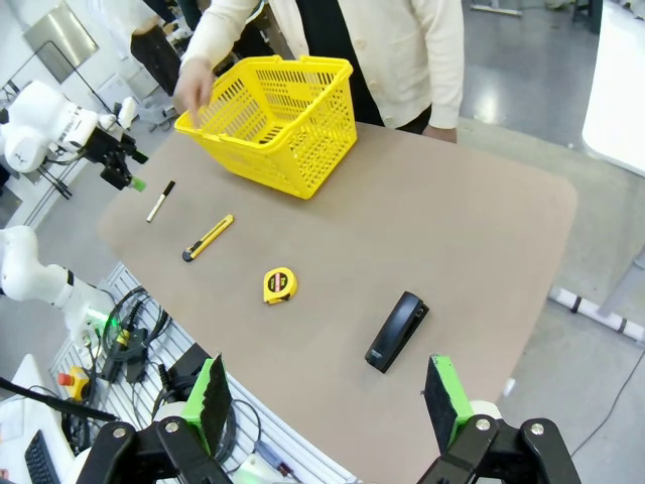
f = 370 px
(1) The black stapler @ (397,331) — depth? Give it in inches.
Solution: 19.2 in
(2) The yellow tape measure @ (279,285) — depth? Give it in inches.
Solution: 24.7 in
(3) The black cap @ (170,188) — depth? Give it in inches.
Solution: 37.4 in
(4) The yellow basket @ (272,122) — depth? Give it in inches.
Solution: 35.8 in
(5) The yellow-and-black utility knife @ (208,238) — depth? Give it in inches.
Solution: 30.5 in
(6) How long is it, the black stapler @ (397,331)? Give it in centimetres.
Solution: 11.4 cm
